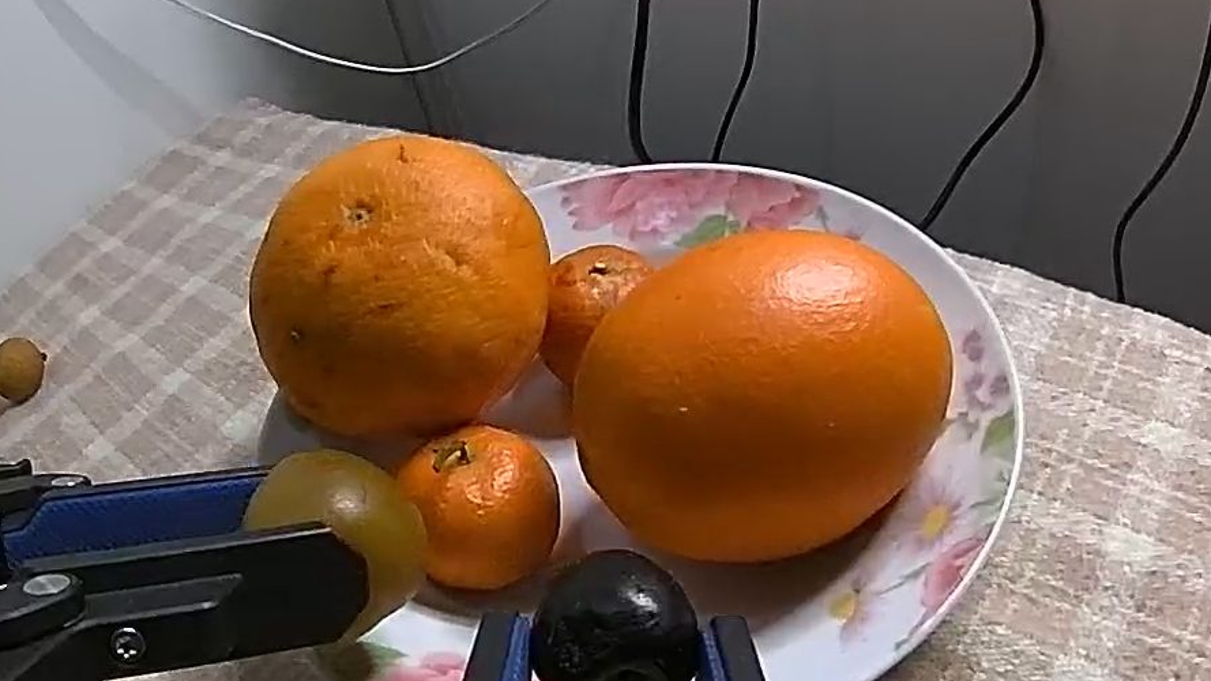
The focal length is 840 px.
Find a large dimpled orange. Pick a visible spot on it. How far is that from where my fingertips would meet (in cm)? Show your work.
Where the fingertips would meet: pixel (613, 658), depth ≈ 12.9 cm
Large dimpled orange: pixel (767, 387), depth ≈ 13.8 cm
Ahead = object depth - fingertip depth = 13.8 - 12.9 = 0.9 cm
Right of the fingertips ≈ 2.6 cm
Down from the fingertips ≈ -4.3 cm
Distance = sqrt(ahead^2 + right^2 + down^2) = sqrt(0.9^2 + 2.6^2 + (-4.3)^2) = 5.1 cm
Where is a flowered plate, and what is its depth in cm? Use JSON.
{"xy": [835, 614], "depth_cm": 14.9}
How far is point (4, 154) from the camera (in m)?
0.354
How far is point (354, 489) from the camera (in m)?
0.132
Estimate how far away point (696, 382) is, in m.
0.140
